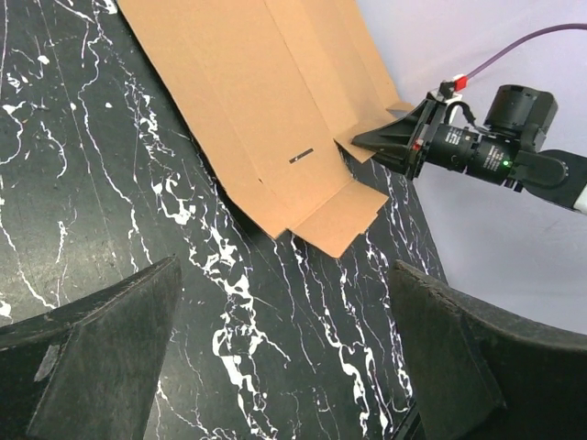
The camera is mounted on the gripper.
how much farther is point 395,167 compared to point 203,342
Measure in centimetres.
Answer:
22
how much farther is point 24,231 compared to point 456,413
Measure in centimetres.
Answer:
13
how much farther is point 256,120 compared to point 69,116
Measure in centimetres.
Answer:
15
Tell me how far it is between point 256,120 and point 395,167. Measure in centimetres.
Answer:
22
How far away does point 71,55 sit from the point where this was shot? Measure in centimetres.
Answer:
27
